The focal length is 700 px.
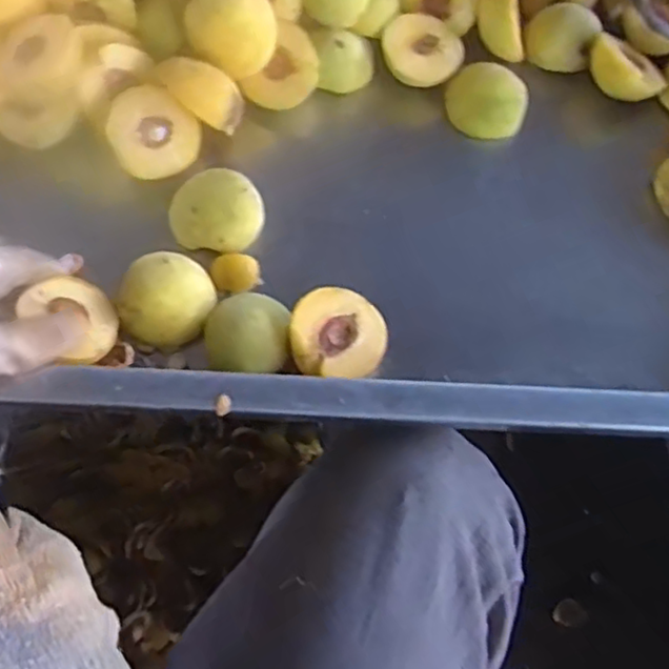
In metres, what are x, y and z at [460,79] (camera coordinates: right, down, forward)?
(0.094, -0.190, 0.519)

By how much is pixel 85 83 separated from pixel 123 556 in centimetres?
40.4

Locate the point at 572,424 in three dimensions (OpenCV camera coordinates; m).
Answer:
(0.133, 0.050, 0.390)

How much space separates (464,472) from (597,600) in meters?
0.531

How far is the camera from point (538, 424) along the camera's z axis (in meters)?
0.388

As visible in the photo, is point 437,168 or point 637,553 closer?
point 437,168

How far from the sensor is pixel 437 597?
373mm

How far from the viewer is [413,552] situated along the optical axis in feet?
1.232

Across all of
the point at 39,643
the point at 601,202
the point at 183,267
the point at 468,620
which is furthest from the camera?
the point at 601,202

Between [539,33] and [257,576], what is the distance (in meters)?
0.449

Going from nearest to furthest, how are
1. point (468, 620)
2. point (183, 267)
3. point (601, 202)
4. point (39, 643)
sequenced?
1. point (39, 643)
2. point (468, 620)
3. point (183, 267)
4. point (601, 202)

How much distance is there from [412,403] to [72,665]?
0.208m

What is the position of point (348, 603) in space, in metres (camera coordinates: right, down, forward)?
(0.008, 0.142, 0.369)

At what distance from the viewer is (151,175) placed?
1.550 feet

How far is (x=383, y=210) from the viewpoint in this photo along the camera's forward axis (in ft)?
1.626

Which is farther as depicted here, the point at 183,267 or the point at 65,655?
the point at 183,267

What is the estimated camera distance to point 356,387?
0.389 metres

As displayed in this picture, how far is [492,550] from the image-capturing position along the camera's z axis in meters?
0.390

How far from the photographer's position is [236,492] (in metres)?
0.679

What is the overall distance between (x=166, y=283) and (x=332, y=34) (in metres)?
0.231

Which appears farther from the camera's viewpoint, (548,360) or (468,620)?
(548,360)

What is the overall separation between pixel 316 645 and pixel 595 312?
0.278 metres

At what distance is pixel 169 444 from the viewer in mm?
687
